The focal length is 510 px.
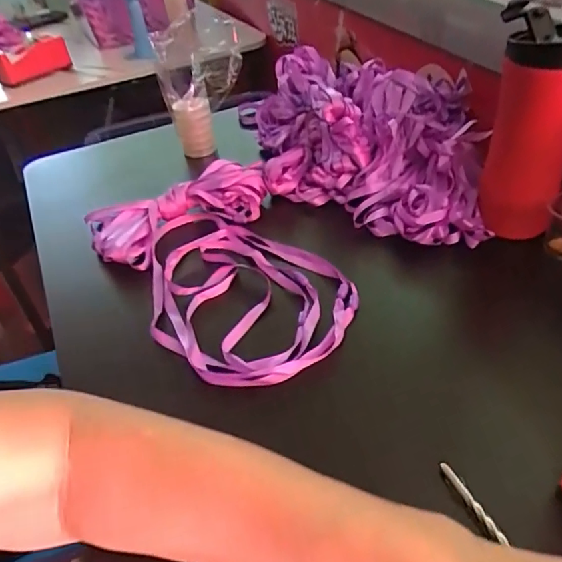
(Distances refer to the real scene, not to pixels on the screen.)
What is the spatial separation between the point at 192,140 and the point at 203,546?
584 millimetres

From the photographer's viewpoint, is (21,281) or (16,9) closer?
(21,281)

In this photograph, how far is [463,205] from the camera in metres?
0.53

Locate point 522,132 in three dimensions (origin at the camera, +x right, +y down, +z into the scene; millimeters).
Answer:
(220, -135, 451)

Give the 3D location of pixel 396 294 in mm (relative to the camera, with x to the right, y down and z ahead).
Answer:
(129, 15, 557)

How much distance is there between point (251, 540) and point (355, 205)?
15.70 inches

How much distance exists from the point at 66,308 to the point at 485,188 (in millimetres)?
671

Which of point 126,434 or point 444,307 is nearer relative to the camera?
point 126,434

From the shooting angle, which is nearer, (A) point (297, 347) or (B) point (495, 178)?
(A) point (297, 347)

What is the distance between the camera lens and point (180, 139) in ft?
2.39

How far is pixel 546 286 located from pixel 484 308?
2.68 inches

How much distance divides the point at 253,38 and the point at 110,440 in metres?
1.32

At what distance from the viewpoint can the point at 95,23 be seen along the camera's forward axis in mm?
1387

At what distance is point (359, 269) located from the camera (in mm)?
569

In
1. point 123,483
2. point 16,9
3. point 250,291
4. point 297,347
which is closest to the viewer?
point 123,483

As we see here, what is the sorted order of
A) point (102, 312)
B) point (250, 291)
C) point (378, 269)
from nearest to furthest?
point (250, 291) < point (378, 269) < point (102, 312)

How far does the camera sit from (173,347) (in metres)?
0.44

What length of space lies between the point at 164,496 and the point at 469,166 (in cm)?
46.6

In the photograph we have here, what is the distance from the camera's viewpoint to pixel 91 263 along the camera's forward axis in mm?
809

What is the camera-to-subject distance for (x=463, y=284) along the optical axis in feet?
1.74

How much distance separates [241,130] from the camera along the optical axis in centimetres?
79.6

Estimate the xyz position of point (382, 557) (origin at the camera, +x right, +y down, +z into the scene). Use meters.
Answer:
(0.044, 0.119, 0.218)

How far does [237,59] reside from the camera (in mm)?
609
